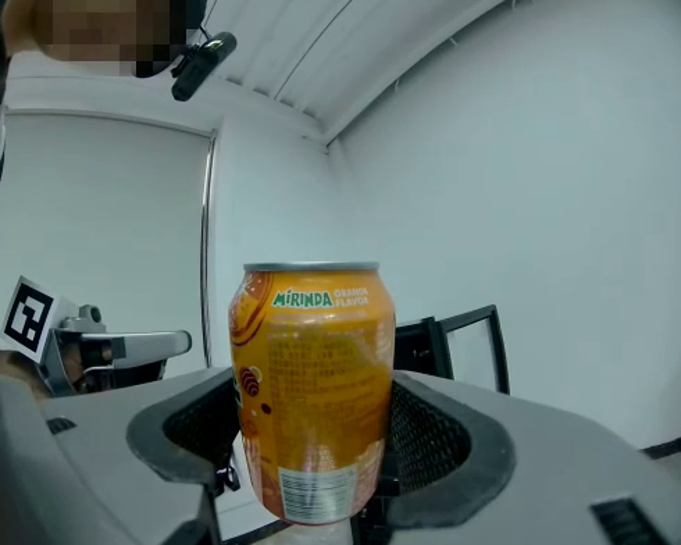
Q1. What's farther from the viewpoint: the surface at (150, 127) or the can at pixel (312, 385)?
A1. surface at (150, 127)

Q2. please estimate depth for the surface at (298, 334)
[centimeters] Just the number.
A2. 5.8

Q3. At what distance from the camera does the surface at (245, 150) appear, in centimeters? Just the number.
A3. 132.1

